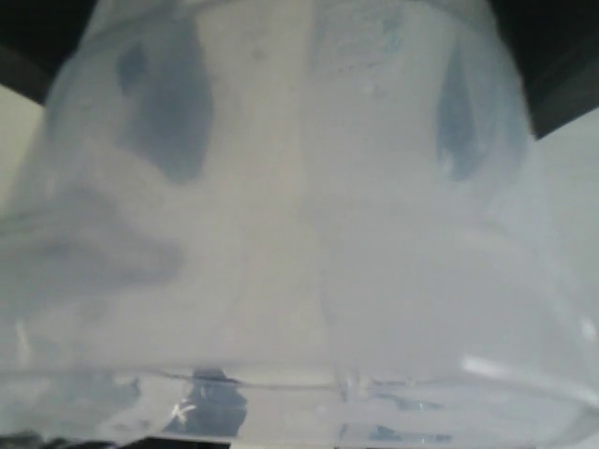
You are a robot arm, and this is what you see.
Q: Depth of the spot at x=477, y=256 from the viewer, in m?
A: approx. 0.240 m
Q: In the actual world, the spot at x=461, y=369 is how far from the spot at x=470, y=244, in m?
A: approx. 0.078 m
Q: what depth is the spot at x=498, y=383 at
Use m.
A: approx. 0.270 m
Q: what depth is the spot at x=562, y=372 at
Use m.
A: approx. 0.260 m
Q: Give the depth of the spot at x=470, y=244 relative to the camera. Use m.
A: approx. 0.238 m
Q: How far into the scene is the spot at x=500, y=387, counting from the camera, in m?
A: approx. 0.271 m
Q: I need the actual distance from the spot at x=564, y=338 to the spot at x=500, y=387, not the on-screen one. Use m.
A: approx. 0.047 m
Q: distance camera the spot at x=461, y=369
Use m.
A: approx. 0.268 m
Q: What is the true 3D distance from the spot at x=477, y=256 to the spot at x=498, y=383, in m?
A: approx. 0.083 m
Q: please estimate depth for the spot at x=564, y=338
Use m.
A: approx. 0.251 m
